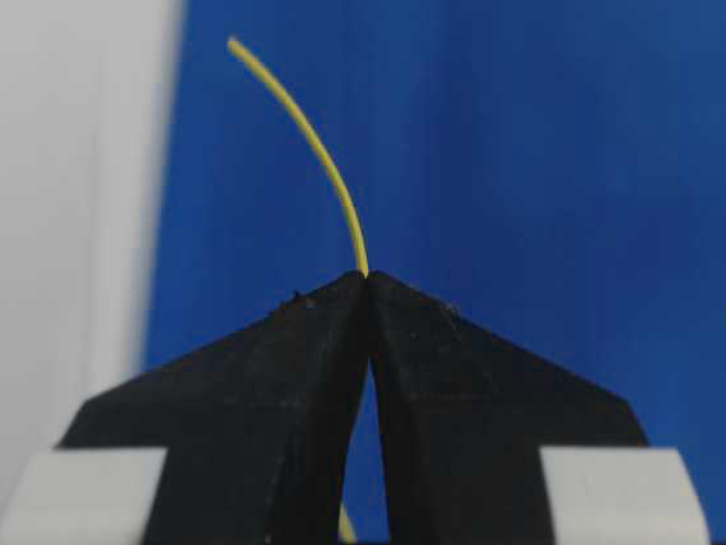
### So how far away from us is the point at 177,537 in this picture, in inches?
2.4 in

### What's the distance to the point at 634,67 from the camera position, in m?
0.279 m

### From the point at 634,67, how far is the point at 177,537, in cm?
25.8 cm

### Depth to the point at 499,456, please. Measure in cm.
7.0 cm

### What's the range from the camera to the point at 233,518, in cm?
6.3 cm

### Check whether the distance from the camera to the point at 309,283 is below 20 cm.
no

